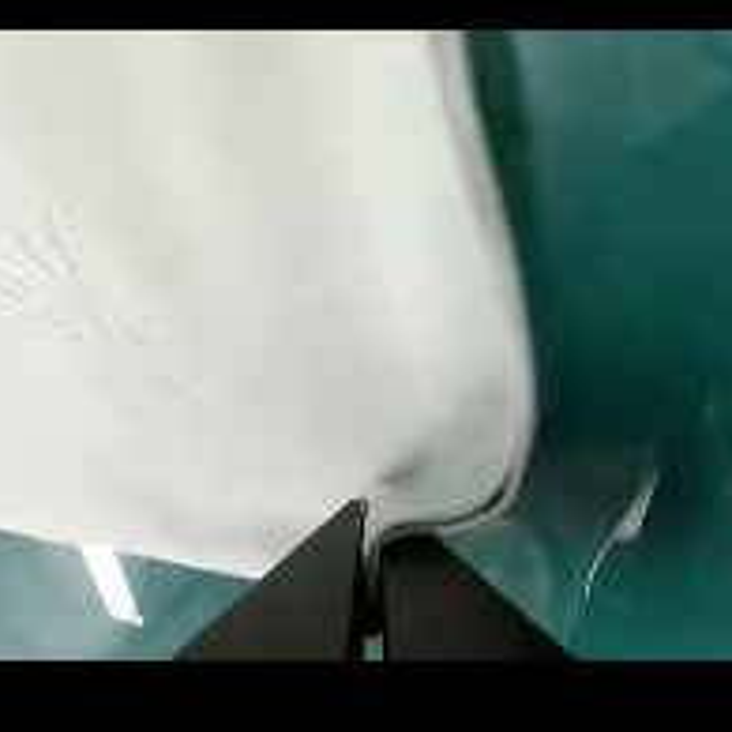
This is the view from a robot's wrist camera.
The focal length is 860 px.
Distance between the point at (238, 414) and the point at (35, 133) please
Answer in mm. 66
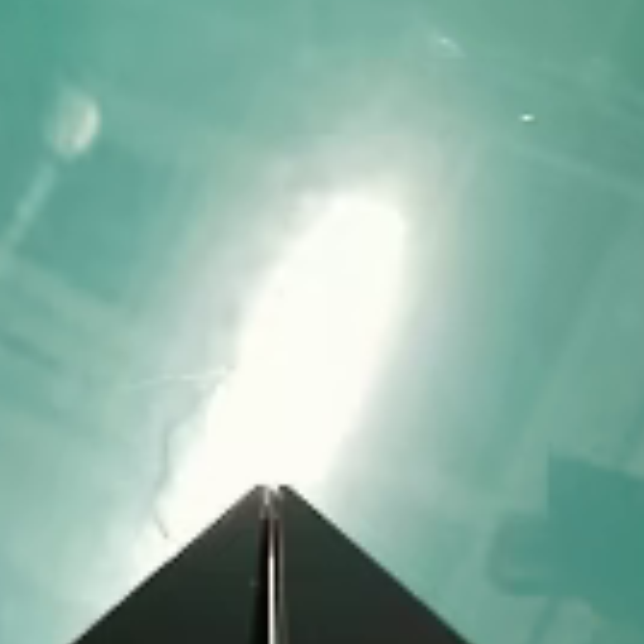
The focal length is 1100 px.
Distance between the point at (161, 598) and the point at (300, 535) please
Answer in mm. 26
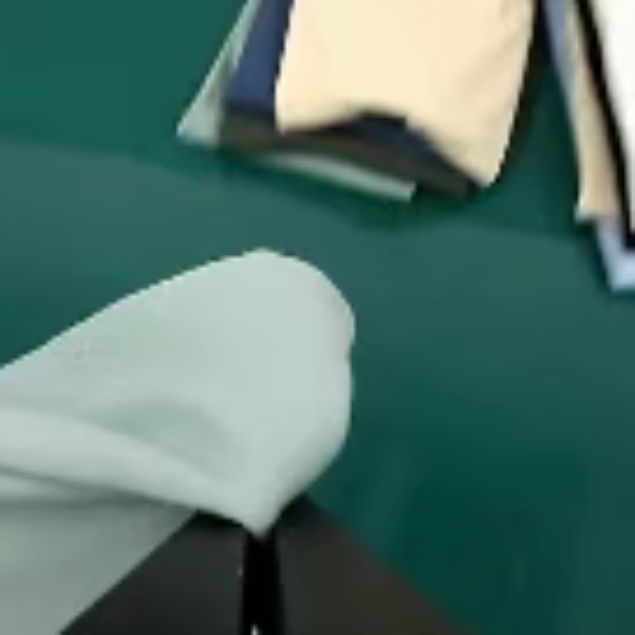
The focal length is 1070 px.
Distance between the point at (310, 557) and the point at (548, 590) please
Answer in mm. 553
